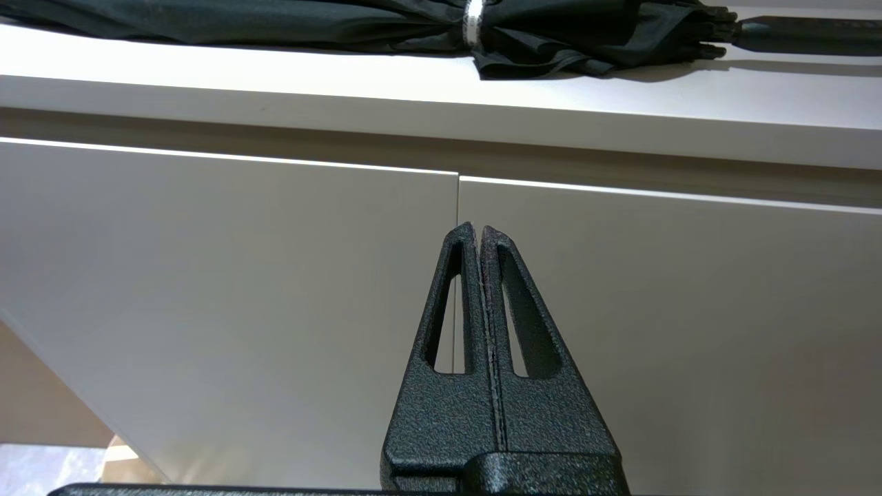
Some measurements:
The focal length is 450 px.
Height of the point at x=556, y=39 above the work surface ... 1.8 centimetres.
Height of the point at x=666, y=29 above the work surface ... 2.7 centimetres.
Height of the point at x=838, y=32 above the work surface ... 2.1 centimetres.
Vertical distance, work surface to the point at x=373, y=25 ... 1.7 centimetres.
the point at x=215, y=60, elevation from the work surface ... 0.0 centimetres.
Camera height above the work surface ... 12.9 centimetres.
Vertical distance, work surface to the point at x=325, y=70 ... 0.0 centimetres.
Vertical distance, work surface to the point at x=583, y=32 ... 2.2 centimetres.
